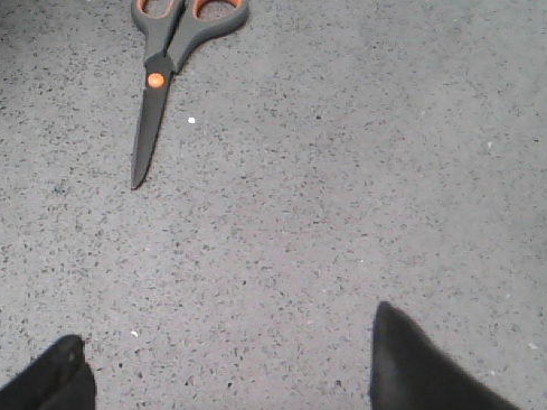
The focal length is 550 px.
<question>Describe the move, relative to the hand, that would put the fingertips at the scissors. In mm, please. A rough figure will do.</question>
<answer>39 mm left, then 59 mm up, then 295 mm forward</answer>
